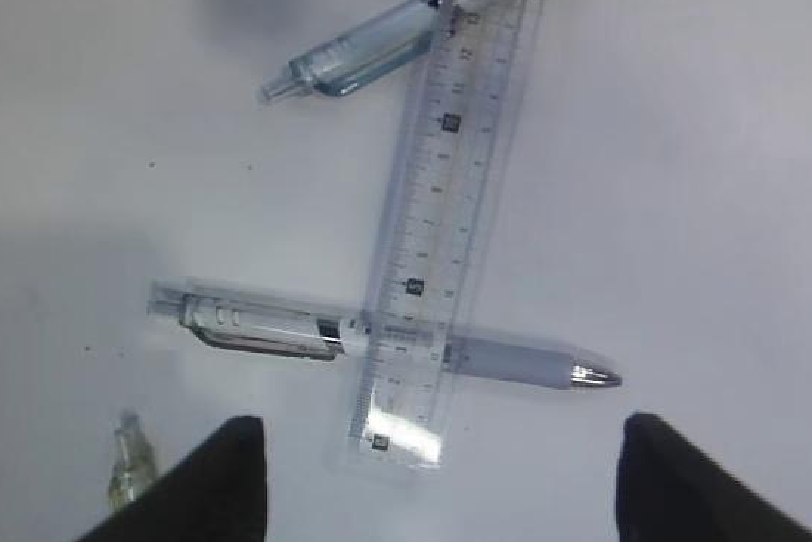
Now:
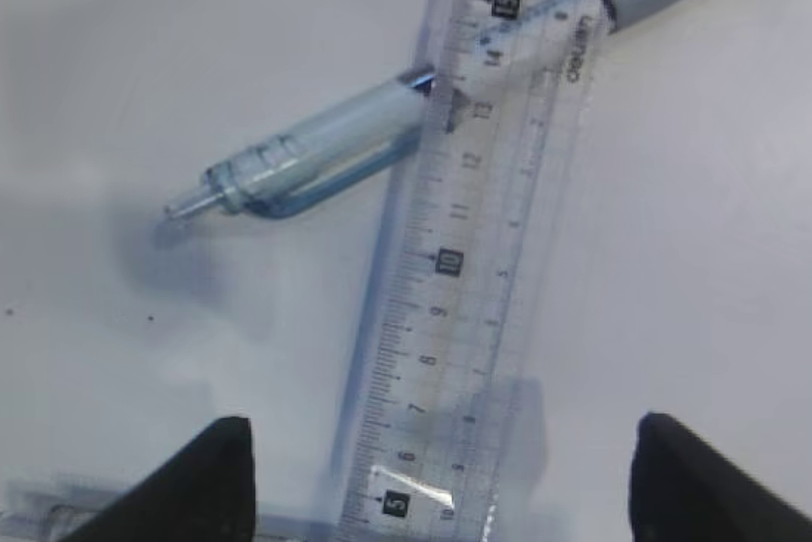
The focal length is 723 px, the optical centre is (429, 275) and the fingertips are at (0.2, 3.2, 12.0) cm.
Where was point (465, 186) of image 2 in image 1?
[462, 71]
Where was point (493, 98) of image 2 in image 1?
[480, 10]
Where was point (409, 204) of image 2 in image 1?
[424, 84]
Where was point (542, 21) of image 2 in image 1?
out of view
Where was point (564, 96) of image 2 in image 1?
[527, 8]
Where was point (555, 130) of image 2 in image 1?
[522, 32]
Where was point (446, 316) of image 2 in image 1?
[449, 159]
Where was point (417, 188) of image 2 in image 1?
[429, 73]
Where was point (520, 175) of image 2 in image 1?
[497, 63]
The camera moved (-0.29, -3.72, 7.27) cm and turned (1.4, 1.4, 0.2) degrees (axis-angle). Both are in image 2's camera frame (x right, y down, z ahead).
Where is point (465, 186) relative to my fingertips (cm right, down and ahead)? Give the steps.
In image 1: (462, 71)
Lens distortion: small
Corrected for the turn = (462, 71) rotated by (-1.4, -1.4, -0.2) degrees = (443, 90)
Shift in y = 90 - 186 = -96 px
Pixels from centre = 90 - 275 = -185 px
Depth = (focal length × move down - pixels from centre × move ahead) / shift = (723 × (-3.72) - (-185) × 7.27) / (-96) = (-2689.56 - (-1344.95)) / (-96) = -1344.61 / (-96) = 14.0 cm
Right of the camera = (x - centre x) × depth / focal length = (465 - 429) × 14.0 / 723 = 0.7 cm
Down from the camera = (y - centre y) × depth / focal length = (186 - 275) × 14.0 / 723 = -1.7 cm
From the fingertips = (right, down, depth) - fingertips = (0.7, -1.7, 14.0) - (0.2, 3.2, 12.0) = (0.5, -4.9, 2.0) cm
Would the fingertips close on that exact spot? no
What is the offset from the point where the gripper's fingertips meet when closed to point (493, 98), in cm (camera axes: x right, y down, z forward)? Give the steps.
In image 1: (480, 10)
Lens distortion: small
Corrected for the turn = (480, 10) rotated by (-1.4, -1.4, -0.2) degrees = (461, 30)
Shift in y = 30 - 98 = -68 px
Pixels from centre = 30 - 275 = -245 px
Depth = (focal length × move down - pixels from centre × move ahead) / shift = (723 × (-3.72) - (-245) × 7.27) / (-68) = (-2689.56 - (-1781.15)) / (-68) = -908.41 / (-68) = 13.4 cm
Right of the camera = (x - centre x) × depth / focal length = (493 - 429) × 13.4 / 723 = 1.2 cm
Down from the camera = (y - centre y) × depth / focal length = (98 - 275) × 13.4 / 723 = -3.3 cm
From the fingertips = (right, down, depth) - fingertips = (1.2, -3.3, 13.4) - (0.2, 3.2, 12.0) = (1.0, -6.5, 1.4) cm
Would the fingertips close on that exact spot? no
